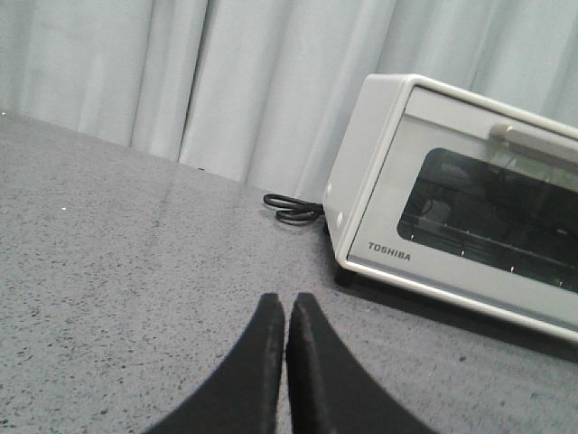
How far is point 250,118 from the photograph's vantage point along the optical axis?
2.153ft

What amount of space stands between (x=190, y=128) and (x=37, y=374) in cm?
47.5

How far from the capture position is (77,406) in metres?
0.213

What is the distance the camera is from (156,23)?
62.5 cm

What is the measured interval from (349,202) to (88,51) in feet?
1.479

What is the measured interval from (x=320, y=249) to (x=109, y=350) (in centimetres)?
29.1

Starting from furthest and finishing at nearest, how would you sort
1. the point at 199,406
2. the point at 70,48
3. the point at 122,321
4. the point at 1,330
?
1. the point at 70,48
2. the point at 122,321
3. the point at 1,330
4. the point at 199,406

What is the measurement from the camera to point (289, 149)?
2.241 ft

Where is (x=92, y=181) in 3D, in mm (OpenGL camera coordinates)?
(-216, 19, -491)

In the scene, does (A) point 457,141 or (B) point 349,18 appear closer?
(A) point 457,141

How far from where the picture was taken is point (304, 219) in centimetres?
57.8

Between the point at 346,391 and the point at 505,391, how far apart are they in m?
0.338

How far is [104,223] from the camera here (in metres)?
0.400

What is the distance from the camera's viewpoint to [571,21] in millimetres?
628

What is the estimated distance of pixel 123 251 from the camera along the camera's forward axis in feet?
1.195

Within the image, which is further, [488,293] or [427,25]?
[427,25]

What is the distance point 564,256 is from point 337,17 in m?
0.425

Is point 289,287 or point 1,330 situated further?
point 289,287

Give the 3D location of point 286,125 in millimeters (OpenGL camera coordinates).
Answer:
(-4, 111, -671)

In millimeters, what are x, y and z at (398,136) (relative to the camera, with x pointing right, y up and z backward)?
(93, 53, -378)

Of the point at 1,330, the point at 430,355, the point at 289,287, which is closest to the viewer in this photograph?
the point at 1,330

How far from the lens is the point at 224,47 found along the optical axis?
62.8 cm

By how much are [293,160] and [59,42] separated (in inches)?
14.56
